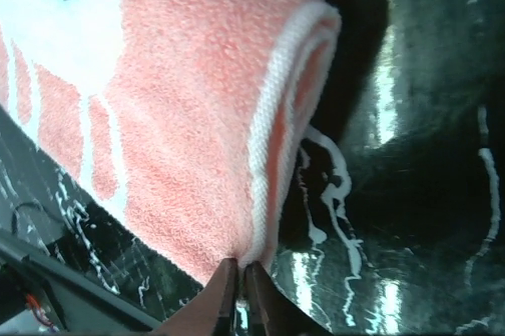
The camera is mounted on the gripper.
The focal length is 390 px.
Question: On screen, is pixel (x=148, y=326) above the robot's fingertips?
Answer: No.

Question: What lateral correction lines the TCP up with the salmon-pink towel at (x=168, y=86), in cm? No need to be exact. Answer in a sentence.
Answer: Laterally, the salmon-pink towel at (x=168, y=86) lies away from the gripper tips by 2 cm to the left.

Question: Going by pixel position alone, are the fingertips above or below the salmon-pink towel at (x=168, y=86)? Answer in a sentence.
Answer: The fingertips appear below the salmon-pink towel at (x=168, y=86) in the image.

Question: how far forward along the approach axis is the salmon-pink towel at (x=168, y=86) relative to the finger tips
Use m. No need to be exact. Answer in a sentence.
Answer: Along the tool axis, the salmon-pink towel at (x=168, y=86) sits beyond the tool tip by 0.03 m.

